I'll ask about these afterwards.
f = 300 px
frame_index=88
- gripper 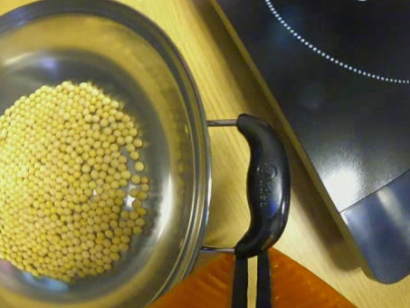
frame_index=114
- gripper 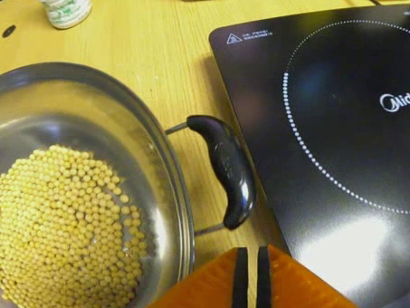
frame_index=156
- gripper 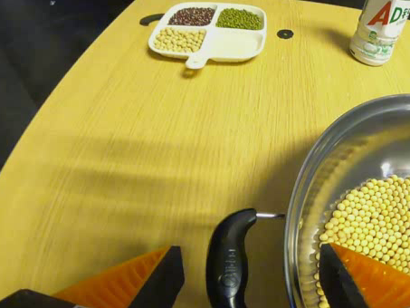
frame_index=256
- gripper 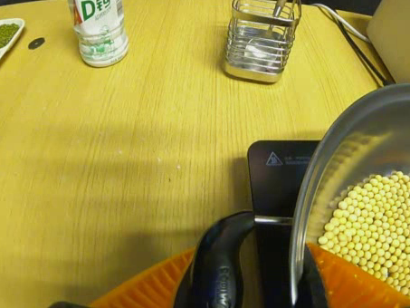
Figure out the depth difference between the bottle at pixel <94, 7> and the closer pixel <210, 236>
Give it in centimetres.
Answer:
13.6 centimetres.
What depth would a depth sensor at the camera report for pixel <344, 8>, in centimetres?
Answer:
Roughly 52.8 centimetres.
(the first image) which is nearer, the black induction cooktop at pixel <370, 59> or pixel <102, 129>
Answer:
The black induction cooktop at pixel <370, 59> is closest.
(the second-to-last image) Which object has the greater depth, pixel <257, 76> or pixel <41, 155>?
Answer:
Pixel <257, 76>, I'd say.
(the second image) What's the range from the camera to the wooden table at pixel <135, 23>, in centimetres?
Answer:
Approximately 33.2 centimetres.
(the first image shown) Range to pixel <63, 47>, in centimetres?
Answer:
Estimated at 21.5 centimetres.
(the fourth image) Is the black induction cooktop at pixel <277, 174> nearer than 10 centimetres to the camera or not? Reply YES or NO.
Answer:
NO
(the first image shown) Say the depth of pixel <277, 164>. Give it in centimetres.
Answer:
It's about 11.9 centimetres away.
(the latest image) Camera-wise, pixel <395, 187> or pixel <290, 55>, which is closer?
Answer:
Pixel <395, 187> is the nearer one.
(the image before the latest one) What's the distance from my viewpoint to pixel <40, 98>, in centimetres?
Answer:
Roughly 60.3 centimetres.
